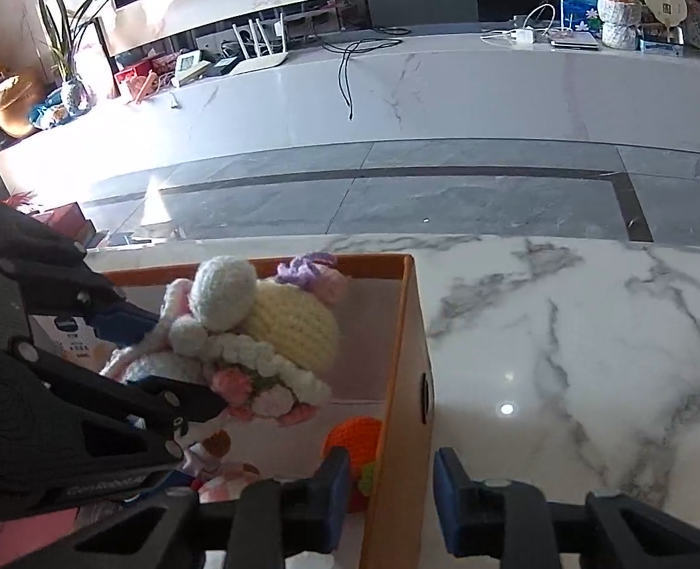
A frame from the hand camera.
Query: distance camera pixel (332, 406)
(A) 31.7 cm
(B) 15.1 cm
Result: A
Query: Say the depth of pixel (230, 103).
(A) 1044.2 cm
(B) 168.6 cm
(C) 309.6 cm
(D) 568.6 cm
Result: B
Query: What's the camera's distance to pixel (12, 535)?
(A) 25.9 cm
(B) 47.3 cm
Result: A
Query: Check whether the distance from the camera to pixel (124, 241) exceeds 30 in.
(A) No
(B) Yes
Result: B
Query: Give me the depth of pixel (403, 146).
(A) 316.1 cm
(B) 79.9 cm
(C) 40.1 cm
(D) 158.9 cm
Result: D
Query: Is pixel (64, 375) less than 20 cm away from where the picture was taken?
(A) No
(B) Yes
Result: B
